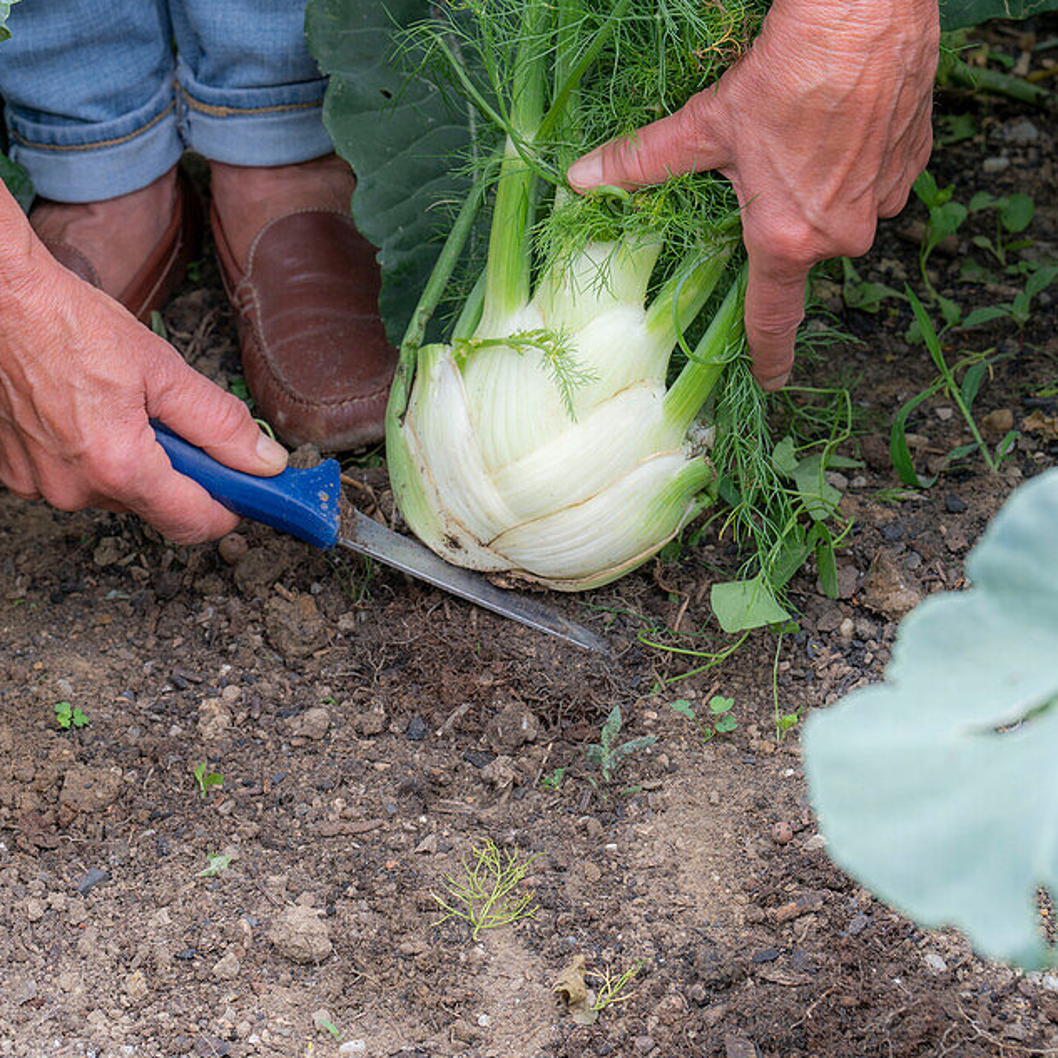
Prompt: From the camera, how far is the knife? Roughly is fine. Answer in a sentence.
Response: The range from the camera to the knife is 966 millimetres.

